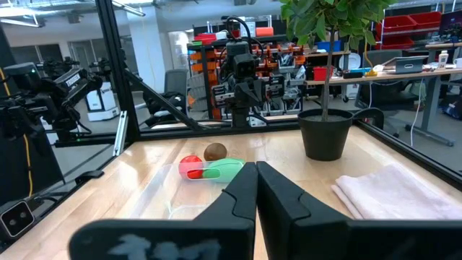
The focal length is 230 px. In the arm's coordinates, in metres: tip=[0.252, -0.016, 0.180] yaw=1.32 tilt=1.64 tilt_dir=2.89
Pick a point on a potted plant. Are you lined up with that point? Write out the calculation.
Potted plant: pixel (315, 17)
Going straight down, the gripper lands: below the image
Gap right in the image ≈ 0.140 m
Gap up in the image ≈ 0.335 m
Image right, in the arm's axes = (cos(yaw), sin(yaw)) = (cos(1.32), sin(1.32)) = (0.248, 0.969)
Image up, in the arm's axes = (-sin(yaw), cos(yaw)) = (-0.969, 0.248)
Move = gap right · image right + gap up · image up = 0.140 · (0.248, 0.969) + 0.335 · (-0.969, 0.248) = (-0.290, 0.219) m
Target = tip + move = (0.252, -0.016) + (-0.290, 0.219) = (-0.038, 0.203) m
Distance to move = √((-0.290)² + 0.219²) = 0.363 m
Lined up (within 0.02 m)? 0.363 ≥ 0.02, so no
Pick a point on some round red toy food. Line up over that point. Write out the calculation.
Round red toy food: pixel (190, 168)
Going straight down, the gripper lands: below the image
Gap right in the image ≈ -0.112 m
Gap up in the image ≈ 0.340 m
Image right, in the arm's axes = (cos(yaw), sin(yaw)) = (cos(1.32), sin(1.32)) = (0.248, 0.969)
Image up, in the arm's axes = (-sin(yaw), cos(yaw)) = (-0.969, 0.248)
Move = gap right · image right + gap up · image up = -0.112 · (0.248, 0.969) + 0.340 · (-0.969, 0.248) = (-0.357, -0.024) m
Target = tip + move = (0.252, -0.016) + (-0.357, -0.024) = (-0.105, -0.040) m
Distance to move = √((-0.357)² + (-0.024)²) = 0.358 m
Lined up before the move (within 0.02 m)? 0.358 ≥ 0.02, so no
